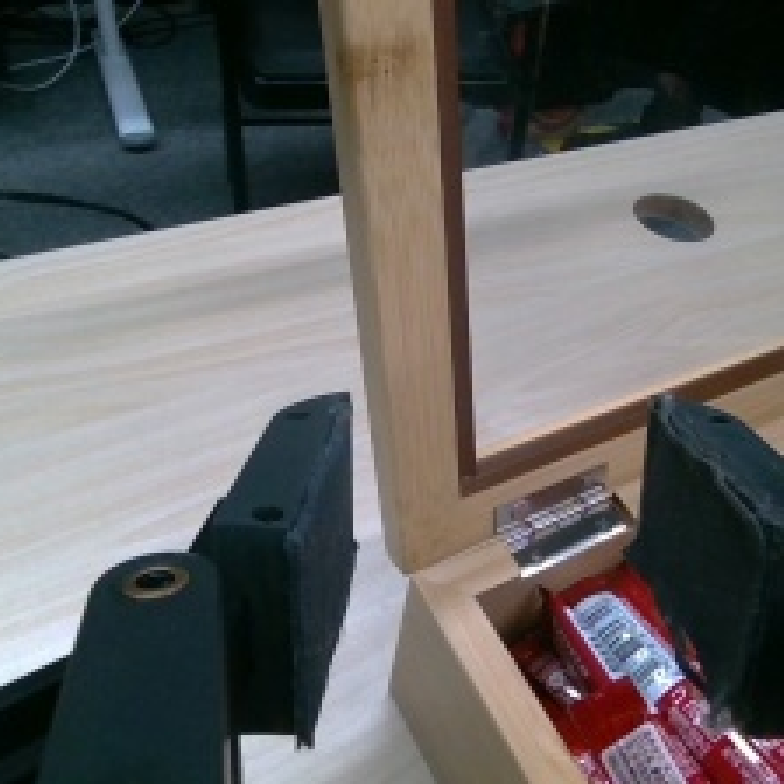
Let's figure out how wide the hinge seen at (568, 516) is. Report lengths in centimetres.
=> 1.8 centimetres.
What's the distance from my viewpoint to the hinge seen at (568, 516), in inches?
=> 8.3 inches.
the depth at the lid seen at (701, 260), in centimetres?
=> 21.4 centimetres.
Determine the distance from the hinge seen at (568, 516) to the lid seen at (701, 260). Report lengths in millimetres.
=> 81 millimetres.
